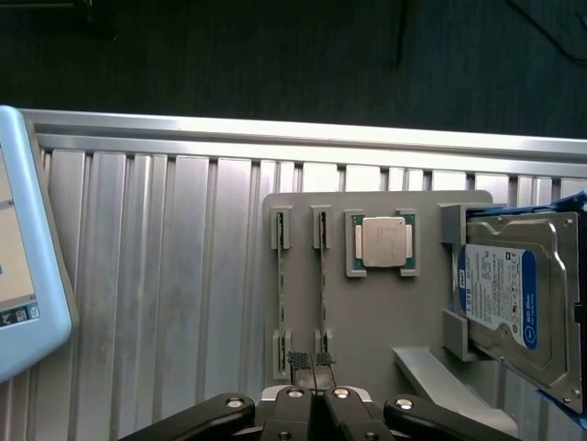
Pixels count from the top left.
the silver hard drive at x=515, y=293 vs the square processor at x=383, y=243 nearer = the silver hard drive
